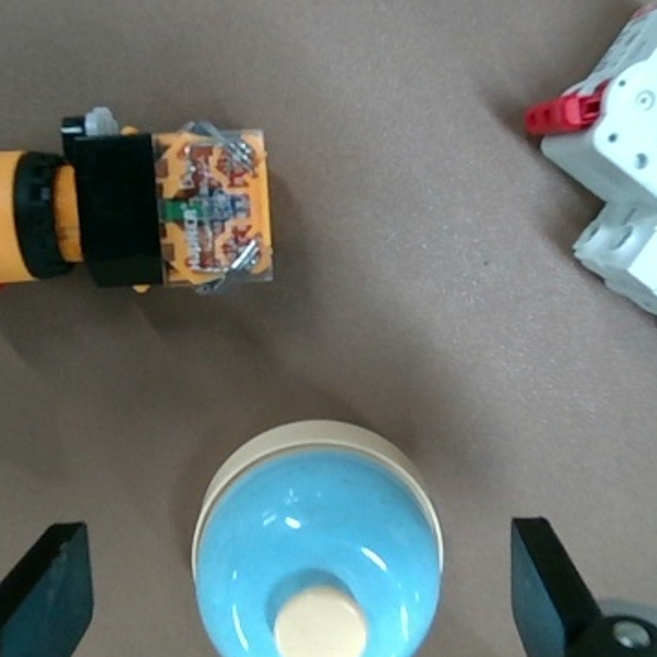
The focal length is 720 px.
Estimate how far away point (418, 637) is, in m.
0.163
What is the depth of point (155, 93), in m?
0.173
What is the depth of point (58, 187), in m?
0.149
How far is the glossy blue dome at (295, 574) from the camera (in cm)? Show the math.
Actual size ≈ 5.6 cm
Edges: (196, 574), (440, 574)
Size in the image = 440 - 196 = 244 px
Distance = focal length · actual size / size in the image = 720 · 5.6 / 244 = 16.5 cm
